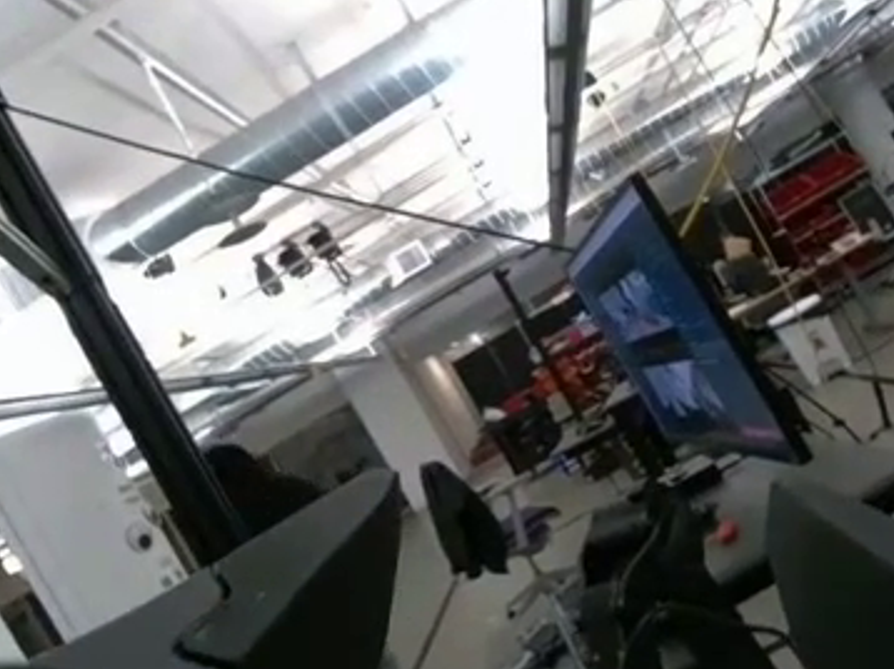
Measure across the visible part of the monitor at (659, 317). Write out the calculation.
Physical span ≈ 41.8 cm
Edges: (600, 220), (742, 452)
Span in the image = sqrt((742 - 600)^2 + (452 - 220)^2) = 272 px
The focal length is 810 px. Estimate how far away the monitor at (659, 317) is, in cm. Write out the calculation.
Distance from the camera = focal length * physical span / span in the image = 810 * 41.8 / 272 = 124.5 cm
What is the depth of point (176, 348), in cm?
523.1
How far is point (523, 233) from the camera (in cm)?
563.2
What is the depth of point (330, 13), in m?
3.749
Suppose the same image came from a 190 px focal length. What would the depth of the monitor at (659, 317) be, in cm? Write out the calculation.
Distance from the camera = focal length * physical span / span in the image = 190 * 41.8 / 272 = 29.2 cm
